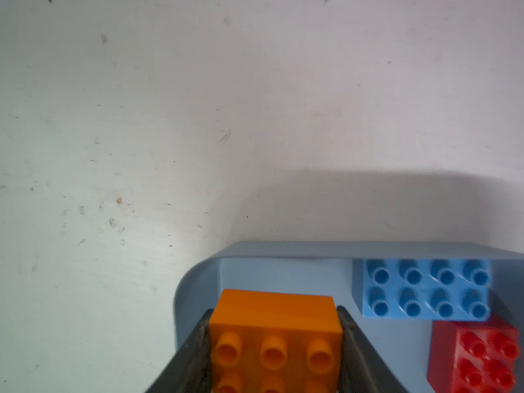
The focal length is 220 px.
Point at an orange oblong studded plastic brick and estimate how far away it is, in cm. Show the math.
Location: (274, 339)
Edges: (210, 341), (341, 341)
Size in pixels = 341 - 210 = 131 px
Physical size ≈ 4.6 cm
Depth = focal length · physical size / size in pixels = 220 · 4.6 / 131 = 7.7 cm
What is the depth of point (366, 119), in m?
0.127
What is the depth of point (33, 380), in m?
0.165
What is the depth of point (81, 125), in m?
0.139
